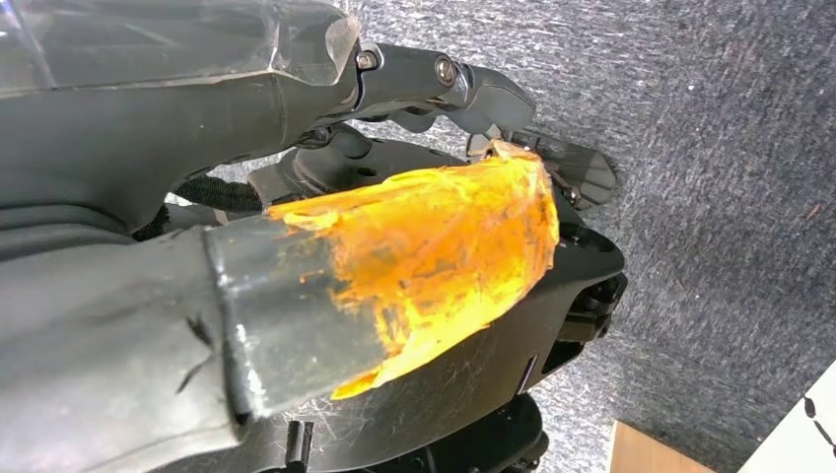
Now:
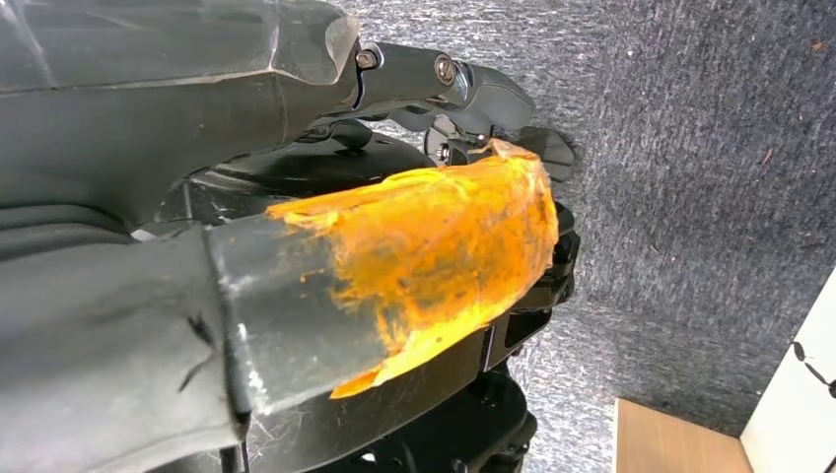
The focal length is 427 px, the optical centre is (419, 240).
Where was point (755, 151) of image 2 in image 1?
[801, 204]
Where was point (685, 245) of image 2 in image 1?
[712, 285]
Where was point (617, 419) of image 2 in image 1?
[614, 441]
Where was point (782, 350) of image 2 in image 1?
[791, 402]
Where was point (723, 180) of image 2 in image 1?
[762, 228]
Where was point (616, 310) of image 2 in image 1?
[630, 337]
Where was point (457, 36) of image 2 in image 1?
[518, 44]
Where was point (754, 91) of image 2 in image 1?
[812, 145]
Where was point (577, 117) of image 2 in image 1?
[625, 143]
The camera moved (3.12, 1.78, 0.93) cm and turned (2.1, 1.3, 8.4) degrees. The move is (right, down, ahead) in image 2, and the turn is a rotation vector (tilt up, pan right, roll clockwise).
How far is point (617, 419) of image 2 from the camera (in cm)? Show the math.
In image 1: (614, 441)
Lens distortion: small
Without the rotation = (614, 441) rotated by (-2.1, -1.3, -8.4) degrees = (634, 428)
Parallax in x = 634 - 617 = 17 px
Pixels from centre = 634 - 419 = 215 px
Depth = (focal length × move right - pixels from centre × move ahead) / parallax = (427 × 3.12 - 215 × 0.93) / 17 = (1332.24 - 199.95) / 17 = 1132.29 / 17 = 66.6 cm
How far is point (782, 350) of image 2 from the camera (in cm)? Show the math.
In image 1: (791, 402)
Lens distortion: small
Without the rotation = (791, 402) rotated by (-2.1, -1.3, -8.4) degrees = (799, 361)
Parallax in x = 799 - 782 = 17 px
Pixels from centre = 799 - 419 = 380 px
Depth = (focal length × move right - pixels from centre × move ahead) / parallax = (427 × 3.12 - 380 × 0.93) / 17 = (1332.24 - 353.4) / 17 = 978.84 / 17 = 57.6 cm
